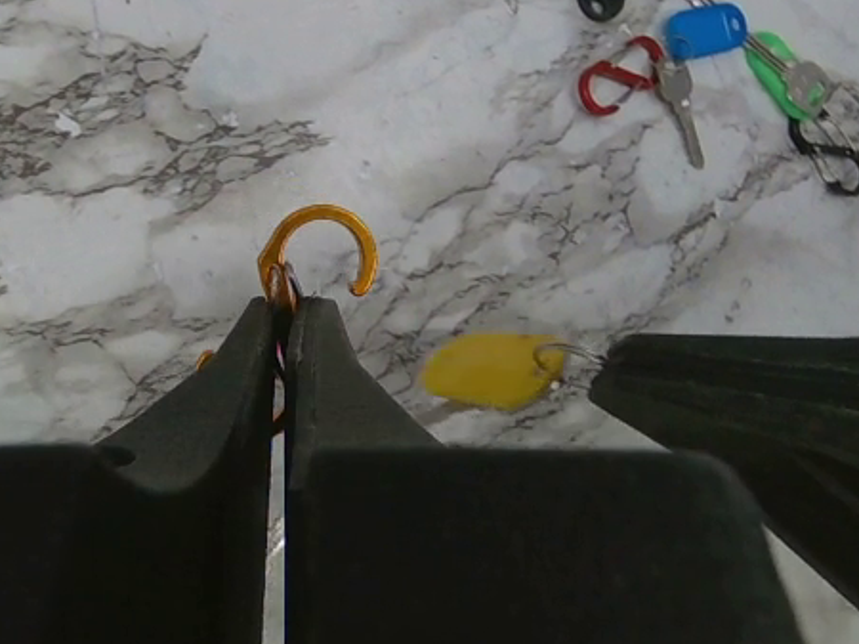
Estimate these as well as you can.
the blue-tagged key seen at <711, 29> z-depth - 0.34 m
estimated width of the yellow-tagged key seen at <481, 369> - 0.03 m
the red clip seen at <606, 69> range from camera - 0.32 m
